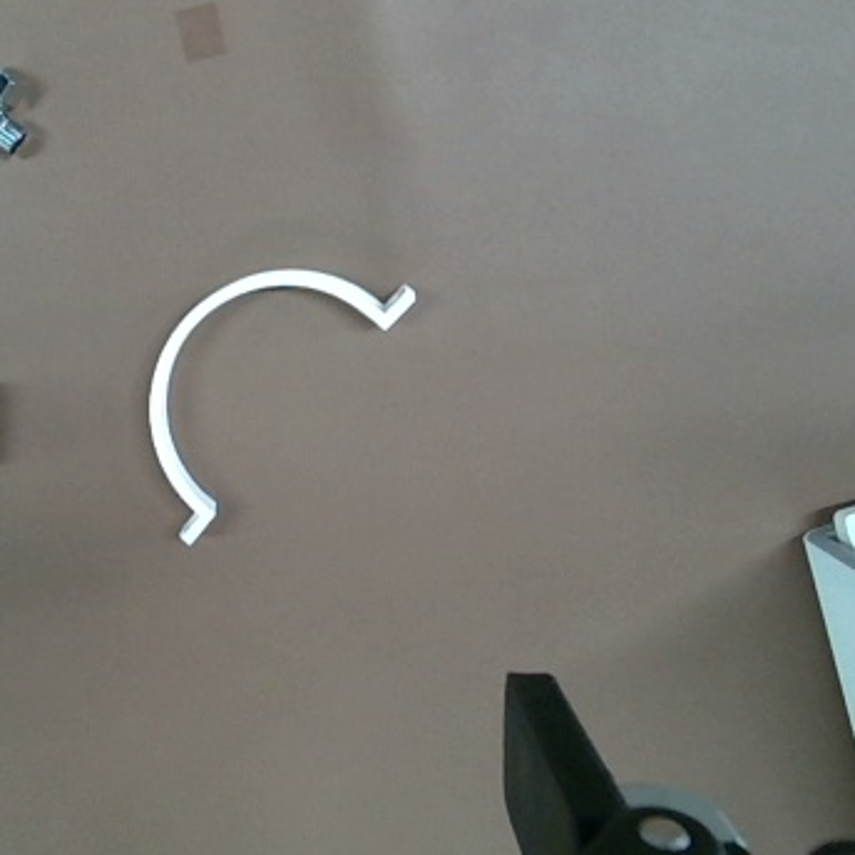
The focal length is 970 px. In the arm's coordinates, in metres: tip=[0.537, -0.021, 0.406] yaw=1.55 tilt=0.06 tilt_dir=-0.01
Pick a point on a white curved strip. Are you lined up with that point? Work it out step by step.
White curved strip: pixel (386, 311)
Where the gripper would land: (268, 338)
Gap right in the picture ≈ 0.069 m
Gap up in the picture ≈ 0.016 m
Picture right, in the arm's axes = (cos(yaw), sin(yaw)) = (cos(1.55), sin(1.55)) = (0.021, 1.000)
Picture up, in the arm's axes = (-sin(yaw), cos(yaw)) = (-1.000, 0.021)
Move = gap right * picture right + gap up * picture up = 0.069 * (0.021, 1.000) + 0.016 * (-1.000, 0.021) = (-0.015, 0.069) m
New position = tip + move = (0.537, -0.021) + (-0.015, 0.069) = (0.522, 0.048) m
Distance to move = sqrt((-0.015)^2 + 0.069^2) = 0.071 m
Lined up (within 0.02 m)? 0.071 >= 0.02, so no
